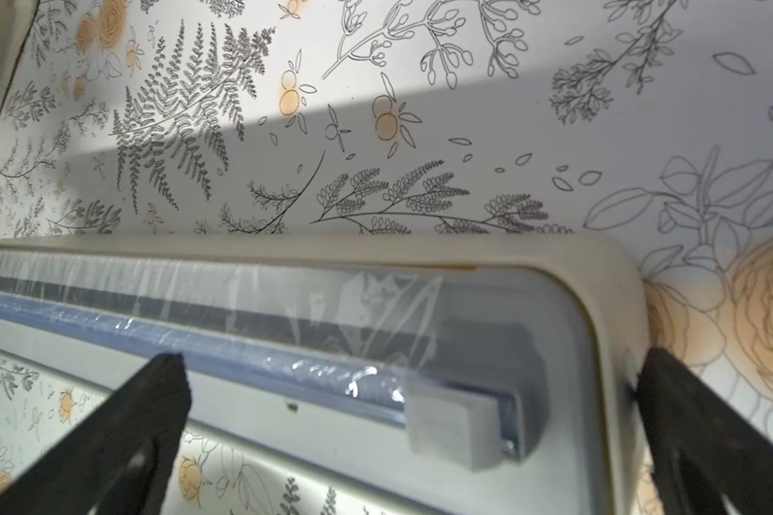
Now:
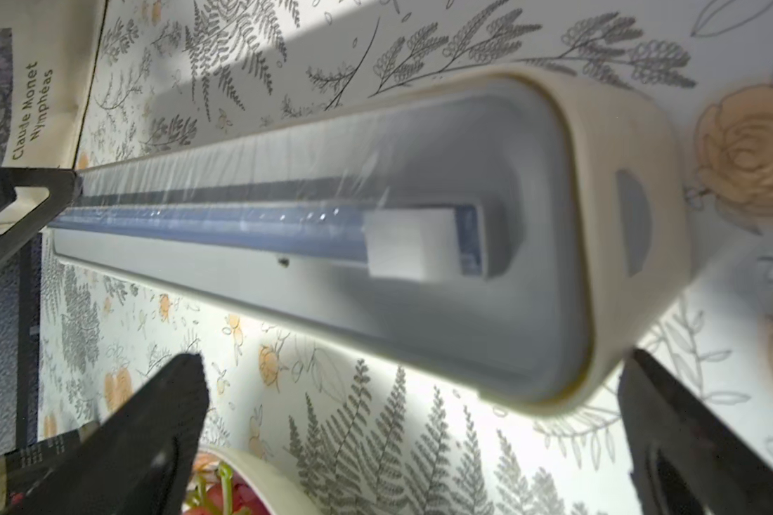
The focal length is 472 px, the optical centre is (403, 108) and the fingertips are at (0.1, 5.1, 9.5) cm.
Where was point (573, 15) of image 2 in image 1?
[494, 189]
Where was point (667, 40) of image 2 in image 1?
[565, 226]
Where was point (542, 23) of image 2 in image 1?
[469, 190]
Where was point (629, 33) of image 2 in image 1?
[538, 214]
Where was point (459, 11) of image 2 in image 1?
[399, 163]
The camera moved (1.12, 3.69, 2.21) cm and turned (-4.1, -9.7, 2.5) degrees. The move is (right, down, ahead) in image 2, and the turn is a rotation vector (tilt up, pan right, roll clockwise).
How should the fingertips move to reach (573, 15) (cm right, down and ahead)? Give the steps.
Same point in image 1: (494, 189)
Lens distortion: small, but non-square pixels can throw off triangulation
Depth by eye ≈ 13.2 cm
Right of the camera ≈ 4.7 cm
Down from the camera ≈ -2.4 cm
Offset = (right, down, depth) − fingertips = (4.7, -2.4, 13.2) − (0.1, 5.1, 9.5) = (4.6, -7.5, 3.7) cm
Would closing now pinch that exact spot? no
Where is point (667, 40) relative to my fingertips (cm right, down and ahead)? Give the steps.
Same point in image 1: (565, 226)
Lens distortion: small, but non-square pixels can throw off triangulation
Depth by eye ≈ 11.5 cm
Right of the camera = (x − centre x) × depth / focal length = (667 − 403) × 11.5 / 472 = 6.4 cm
Down from the camera = (y − centre y) × depth / focal length = (40 − 108) × 11.5 / 472 = -1.7 cm
Offset = (right, down, depth) − fingertips = (6.4, -1.7, 11.5) − (0.1, 5.1, 9.5) = (6.3, -6.8, 2.0) cm
Would closing now pinch that exact spot? no
